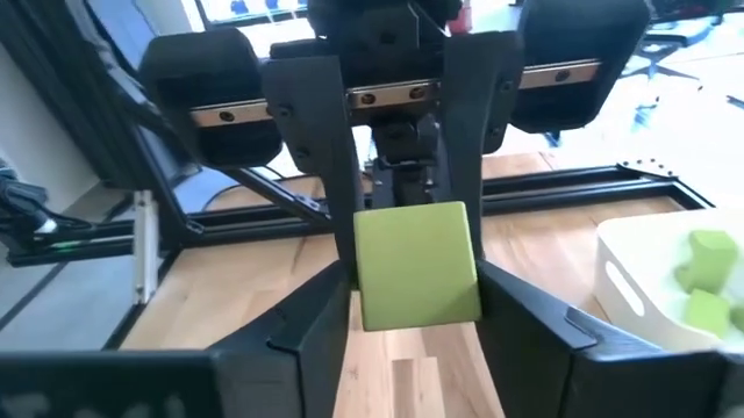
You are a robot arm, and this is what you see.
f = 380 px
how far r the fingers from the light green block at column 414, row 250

12 millimeters

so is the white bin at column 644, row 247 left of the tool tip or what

no

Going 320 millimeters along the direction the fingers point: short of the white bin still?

no

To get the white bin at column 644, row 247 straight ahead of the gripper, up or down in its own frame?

down

